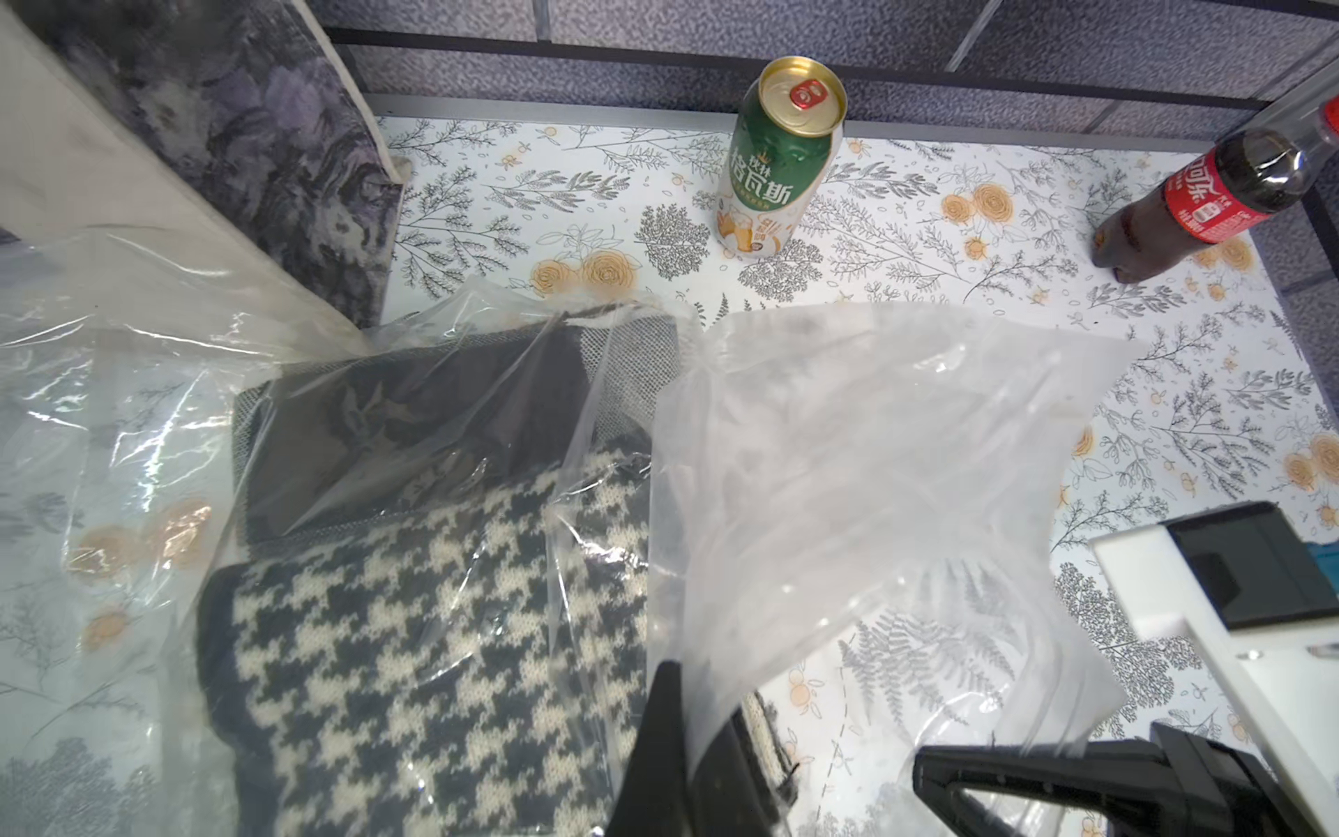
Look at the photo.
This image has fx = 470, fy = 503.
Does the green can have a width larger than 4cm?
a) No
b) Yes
b)
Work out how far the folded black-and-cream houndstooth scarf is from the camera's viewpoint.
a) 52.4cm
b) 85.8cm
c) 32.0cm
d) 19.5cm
d)
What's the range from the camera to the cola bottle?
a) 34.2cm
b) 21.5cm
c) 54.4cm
a)
